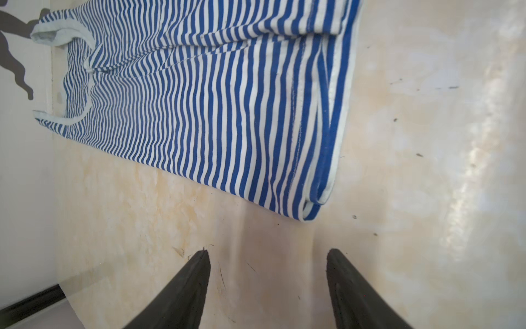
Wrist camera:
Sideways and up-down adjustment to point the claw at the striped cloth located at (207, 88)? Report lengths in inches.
left by 2.0 inches, then up by 2.6 inches
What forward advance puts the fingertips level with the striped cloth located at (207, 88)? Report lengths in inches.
approximately 4.3 inches
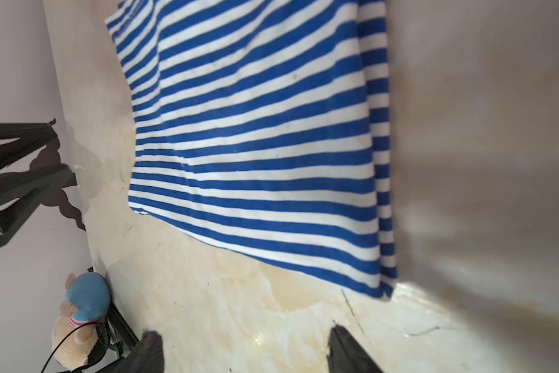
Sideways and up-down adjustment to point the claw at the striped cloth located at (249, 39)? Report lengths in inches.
right by 0.2 inches, then up by 3.4 inches
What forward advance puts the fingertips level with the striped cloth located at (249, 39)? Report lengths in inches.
approximately 3.1 inches
